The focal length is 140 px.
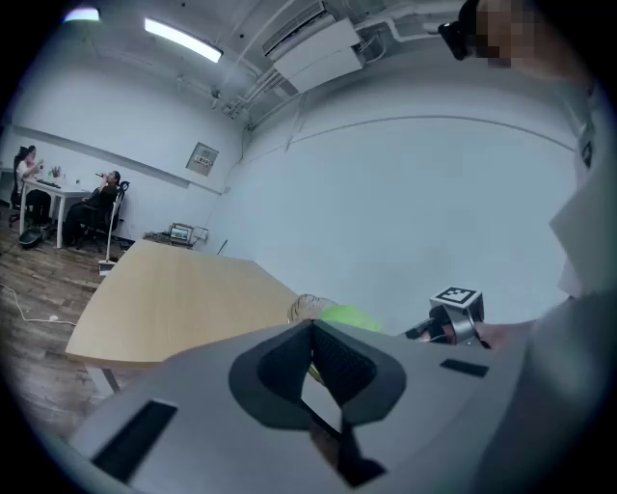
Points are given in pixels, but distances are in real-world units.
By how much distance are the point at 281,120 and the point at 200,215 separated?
7.660 ft

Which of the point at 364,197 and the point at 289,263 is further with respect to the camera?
the point at 289,263

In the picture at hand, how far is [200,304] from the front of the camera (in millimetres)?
464

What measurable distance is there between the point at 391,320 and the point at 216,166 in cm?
352.5

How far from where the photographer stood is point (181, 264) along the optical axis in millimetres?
685

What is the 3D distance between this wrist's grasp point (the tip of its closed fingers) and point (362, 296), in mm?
690

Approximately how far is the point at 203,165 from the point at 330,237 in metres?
2.99

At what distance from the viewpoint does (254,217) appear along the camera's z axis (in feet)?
5.29

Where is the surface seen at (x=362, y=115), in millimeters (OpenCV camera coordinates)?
(449, -1108, 935)

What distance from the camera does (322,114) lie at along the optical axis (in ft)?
4.30

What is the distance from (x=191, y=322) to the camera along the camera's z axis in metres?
0.36

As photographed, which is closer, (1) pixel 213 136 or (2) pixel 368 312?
(2) pixel 368 312

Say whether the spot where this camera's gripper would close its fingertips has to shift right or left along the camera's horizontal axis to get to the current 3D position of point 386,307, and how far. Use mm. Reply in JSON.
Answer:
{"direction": "right", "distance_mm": 361}

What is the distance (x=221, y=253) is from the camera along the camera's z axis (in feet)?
6.85

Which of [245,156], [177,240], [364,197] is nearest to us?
[364,197]

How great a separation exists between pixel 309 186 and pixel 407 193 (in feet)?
2.39

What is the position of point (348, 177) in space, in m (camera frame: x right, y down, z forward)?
(0.266, -0.478, 0.920)

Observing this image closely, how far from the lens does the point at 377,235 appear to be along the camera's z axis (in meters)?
0.73

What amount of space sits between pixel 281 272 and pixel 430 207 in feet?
3.44

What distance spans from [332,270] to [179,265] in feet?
2.93

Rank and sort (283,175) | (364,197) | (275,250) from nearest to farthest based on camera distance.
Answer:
(364,197) < (275,250) < (283,175)

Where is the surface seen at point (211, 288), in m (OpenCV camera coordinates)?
(-0.472, 0.198, 0.613)

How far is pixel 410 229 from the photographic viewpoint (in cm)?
62.9

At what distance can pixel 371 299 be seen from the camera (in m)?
0.68

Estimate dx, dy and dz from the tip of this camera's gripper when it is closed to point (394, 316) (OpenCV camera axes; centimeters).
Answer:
(39.3, 27.6, 47.9)

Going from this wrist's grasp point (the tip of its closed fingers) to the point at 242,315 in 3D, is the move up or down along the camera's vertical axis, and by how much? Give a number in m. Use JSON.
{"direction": "down", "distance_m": 0.221}

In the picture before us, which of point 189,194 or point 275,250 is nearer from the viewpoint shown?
point 275,250
